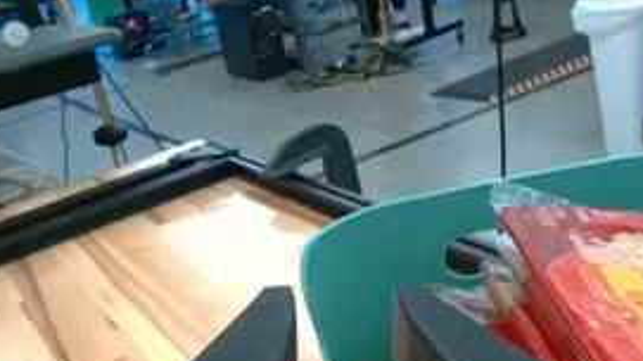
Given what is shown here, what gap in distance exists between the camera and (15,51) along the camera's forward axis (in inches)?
40.38

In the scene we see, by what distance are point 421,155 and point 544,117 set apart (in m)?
0.597

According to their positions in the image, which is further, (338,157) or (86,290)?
(338,157)

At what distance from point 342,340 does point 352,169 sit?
46.1 cm

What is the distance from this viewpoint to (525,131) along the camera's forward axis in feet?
10.695

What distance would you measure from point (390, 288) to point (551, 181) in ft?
0.273

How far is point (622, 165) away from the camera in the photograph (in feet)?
1.083

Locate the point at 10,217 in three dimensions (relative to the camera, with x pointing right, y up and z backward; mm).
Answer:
(-319, -38, -770)

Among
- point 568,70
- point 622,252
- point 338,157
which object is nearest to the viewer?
point 622,252

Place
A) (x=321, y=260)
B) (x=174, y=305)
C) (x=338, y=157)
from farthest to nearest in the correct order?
(x=338, y=157) > (x=174, y=305) > (x=321, y=260)

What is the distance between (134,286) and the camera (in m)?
0.609

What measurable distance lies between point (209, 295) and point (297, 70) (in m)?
4.500

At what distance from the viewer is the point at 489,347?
0.085 meters

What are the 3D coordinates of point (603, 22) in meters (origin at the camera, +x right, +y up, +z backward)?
(0.880, 0.494, -2.452)

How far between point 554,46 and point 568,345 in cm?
444.4

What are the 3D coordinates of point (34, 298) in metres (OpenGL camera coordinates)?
(-0.238, -0.097, -0.624)

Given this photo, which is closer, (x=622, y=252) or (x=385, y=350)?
(x=622, y=252)

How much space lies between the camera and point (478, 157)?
120.75 inches

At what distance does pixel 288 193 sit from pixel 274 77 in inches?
170.43

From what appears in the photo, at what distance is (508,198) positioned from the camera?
315mm

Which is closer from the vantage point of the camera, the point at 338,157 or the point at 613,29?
the point at 338,157

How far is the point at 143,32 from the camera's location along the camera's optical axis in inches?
217.97

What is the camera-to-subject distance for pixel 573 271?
251 mm
